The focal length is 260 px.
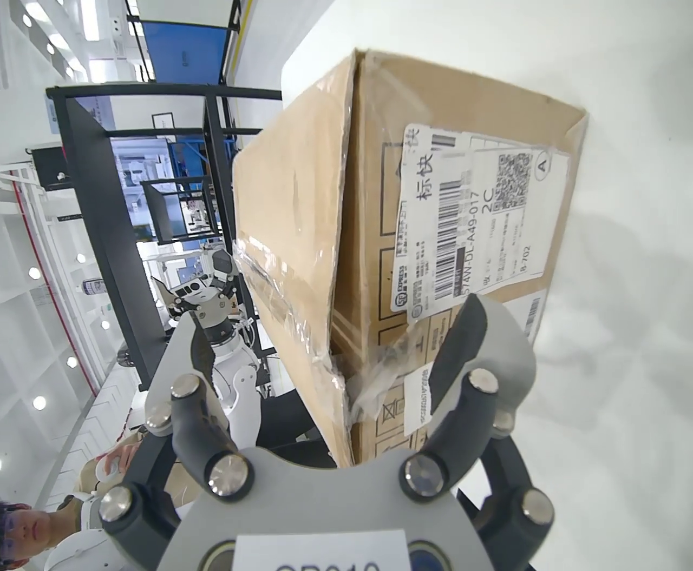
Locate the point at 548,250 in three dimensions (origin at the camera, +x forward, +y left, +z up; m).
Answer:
(0.173, -0.145, 0.022)

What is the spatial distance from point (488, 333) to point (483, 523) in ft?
0.159

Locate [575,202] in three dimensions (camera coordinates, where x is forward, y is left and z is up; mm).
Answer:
(162, -157, 53)

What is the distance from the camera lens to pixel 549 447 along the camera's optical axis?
0.208 meters

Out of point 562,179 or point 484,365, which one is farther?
point 562,179

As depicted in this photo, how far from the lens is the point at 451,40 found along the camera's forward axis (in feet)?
0.691

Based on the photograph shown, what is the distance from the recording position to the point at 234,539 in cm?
5.2

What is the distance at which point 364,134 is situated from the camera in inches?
3.62

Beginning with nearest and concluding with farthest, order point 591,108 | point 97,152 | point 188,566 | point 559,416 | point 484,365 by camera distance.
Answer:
point 188,566
point 484,365
point 591,108
point 559,416
point 97,152

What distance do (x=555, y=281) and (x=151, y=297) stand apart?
1.090m

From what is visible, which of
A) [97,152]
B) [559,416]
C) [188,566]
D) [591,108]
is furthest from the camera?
[97,152]

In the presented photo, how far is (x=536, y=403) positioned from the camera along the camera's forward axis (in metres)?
0.212

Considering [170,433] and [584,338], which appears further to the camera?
[584,338]

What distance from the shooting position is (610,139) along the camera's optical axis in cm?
13.5

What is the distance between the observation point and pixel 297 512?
0.178ft

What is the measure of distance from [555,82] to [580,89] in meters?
0.017

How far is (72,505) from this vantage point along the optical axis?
68.2 centimetres

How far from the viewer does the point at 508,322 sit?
7.9cm

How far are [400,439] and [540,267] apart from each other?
15.0cm

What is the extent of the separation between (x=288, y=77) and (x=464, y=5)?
1.494ft

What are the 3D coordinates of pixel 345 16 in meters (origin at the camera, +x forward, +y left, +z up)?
(0.327, -0.010, 0.359)

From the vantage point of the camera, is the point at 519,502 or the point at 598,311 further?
the point at 598,311

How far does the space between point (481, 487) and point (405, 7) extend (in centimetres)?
52.8
